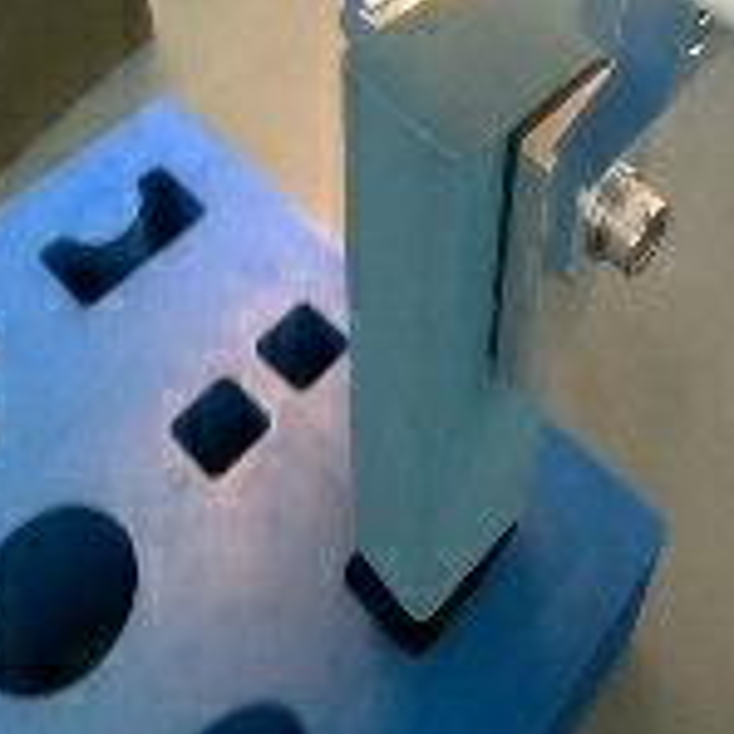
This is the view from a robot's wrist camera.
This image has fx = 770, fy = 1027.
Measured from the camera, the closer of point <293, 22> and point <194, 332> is point <194, 332>.
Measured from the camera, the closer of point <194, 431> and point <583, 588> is point <583, 588>.
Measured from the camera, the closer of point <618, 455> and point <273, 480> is point <273, 480>.
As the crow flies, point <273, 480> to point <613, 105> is 0.138 m.
